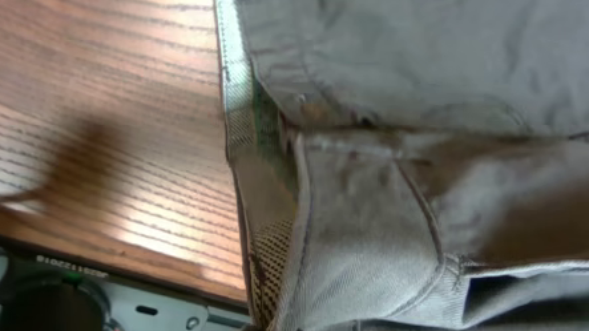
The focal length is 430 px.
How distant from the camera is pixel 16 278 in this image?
243 millimetres

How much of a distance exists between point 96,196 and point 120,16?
115 millimetres

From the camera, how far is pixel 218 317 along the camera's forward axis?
335mm

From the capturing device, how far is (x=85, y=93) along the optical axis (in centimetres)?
25.9

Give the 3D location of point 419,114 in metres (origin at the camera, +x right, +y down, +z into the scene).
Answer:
(0.091, -0.037, 0.325)

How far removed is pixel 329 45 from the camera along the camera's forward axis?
0.985 feet

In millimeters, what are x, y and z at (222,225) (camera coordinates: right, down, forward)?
(-54, 45, 320)

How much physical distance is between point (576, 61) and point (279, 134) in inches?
9.70

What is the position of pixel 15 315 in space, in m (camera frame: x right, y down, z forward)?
(-0.146, 0.079, 0.213)

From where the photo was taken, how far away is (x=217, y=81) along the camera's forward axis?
0.929ft

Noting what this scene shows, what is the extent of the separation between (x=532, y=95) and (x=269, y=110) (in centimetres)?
21.0

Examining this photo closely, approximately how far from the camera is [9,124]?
0.250 metres

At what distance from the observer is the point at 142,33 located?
259mm

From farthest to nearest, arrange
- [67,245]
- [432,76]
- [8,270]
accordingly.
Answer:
[432,76]
[67,245]
[8,270]

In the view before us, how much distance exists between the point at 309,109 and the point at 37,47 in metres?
0.169

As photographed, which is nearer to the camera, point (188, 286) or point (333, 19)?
point (333, 19)

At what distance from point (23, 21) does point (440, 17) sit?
268 mm

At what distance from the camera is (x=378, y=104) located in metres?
0.315

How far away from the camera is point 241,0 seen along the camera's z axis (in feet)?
0.887

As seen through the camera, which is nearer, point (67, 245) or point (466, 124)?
point (67, 245)

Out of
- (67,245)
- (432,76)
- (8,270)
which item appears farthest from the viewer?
(432,76)

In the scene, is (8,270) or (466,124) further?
(466,124)

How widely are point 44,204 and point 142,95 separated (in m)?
0.096
